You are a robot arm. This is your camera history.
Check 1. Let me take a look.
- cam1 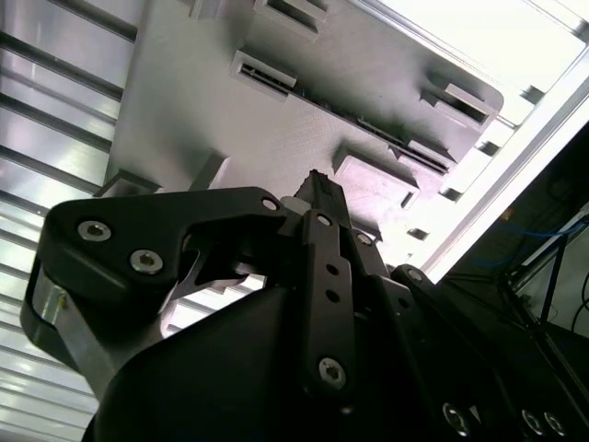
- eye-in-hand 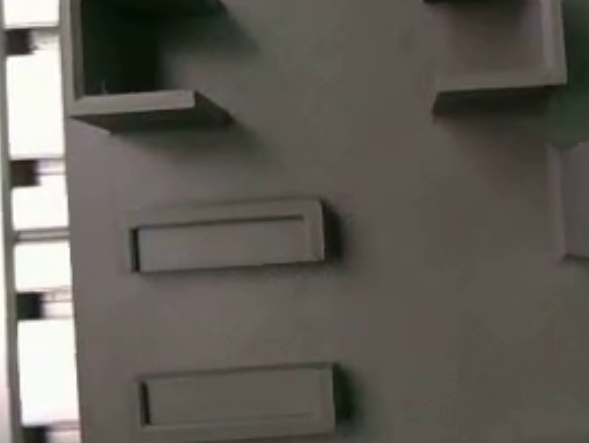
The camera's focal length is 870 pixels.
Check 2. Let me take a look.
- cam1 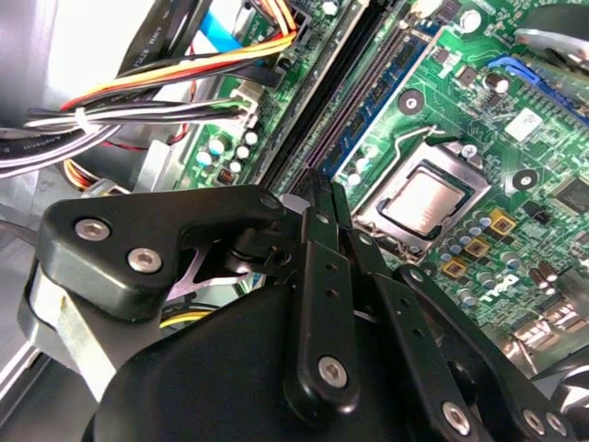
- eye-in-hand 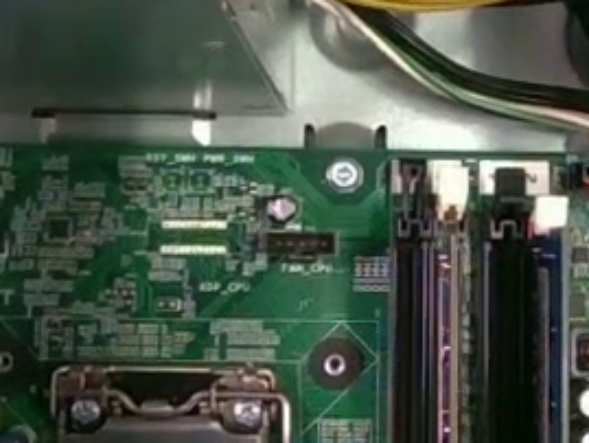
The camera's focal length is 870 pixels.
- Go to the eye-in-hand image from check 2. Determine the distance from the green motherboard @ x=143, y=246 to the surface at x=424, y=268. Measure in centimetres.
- 6 centimetres
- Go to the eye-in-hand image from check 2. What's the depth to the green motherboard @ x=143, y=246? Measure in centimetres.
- 21 centimetres
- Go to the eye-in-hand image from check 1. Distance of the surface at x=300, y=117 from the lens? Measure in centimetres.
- 25 centimetres
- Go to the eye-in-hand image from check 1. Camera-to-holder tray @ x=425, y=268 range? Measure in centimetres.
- 25 centimetres
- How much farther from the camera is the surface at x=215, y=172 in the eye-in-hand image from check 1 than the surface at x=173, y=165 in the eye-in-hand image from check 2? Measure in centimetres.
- 5 centimetres
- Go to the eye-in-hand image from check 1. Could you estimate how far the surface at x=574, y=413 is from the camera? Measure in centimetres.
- 25 centimetres
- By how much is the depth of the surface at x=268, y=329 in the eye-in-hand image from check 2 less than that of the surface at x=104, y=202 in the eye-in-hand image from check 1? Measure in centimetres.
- 6 centimetres
